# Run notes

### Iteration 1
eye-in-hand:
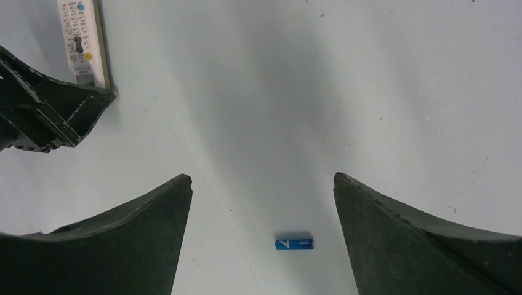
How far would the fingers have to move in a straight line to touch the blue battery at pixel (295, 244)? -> Approximately 16.9 cm.

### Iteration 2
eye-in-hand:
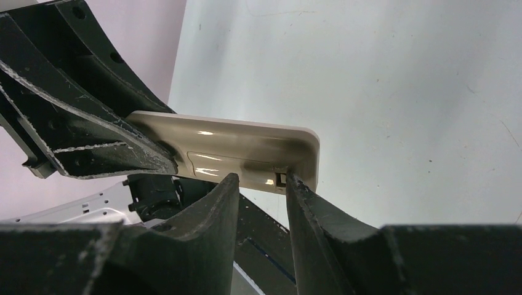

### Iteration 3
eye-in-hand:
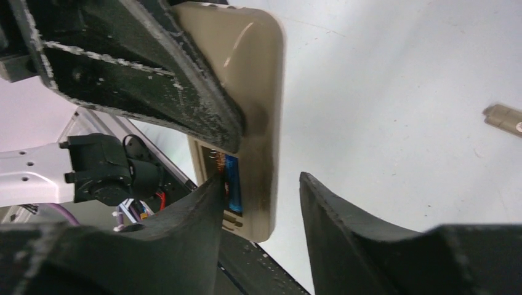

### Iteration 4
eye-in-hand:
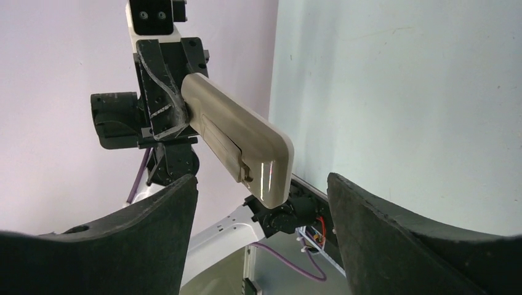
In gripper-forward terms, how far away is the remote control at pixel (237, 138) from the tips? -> Approximately 2.4 cm.
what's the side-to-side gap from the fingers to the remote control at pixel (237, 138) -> Left by 1.5 cm.

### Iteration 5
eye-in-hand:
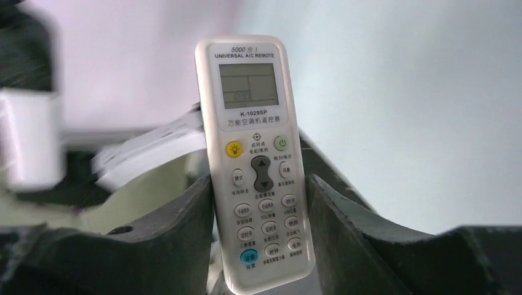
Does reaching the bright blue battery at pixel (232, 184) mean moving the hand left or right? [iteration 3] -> Left.
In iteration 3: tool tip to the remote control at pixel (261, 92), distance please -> Approximately 6.3 cm.
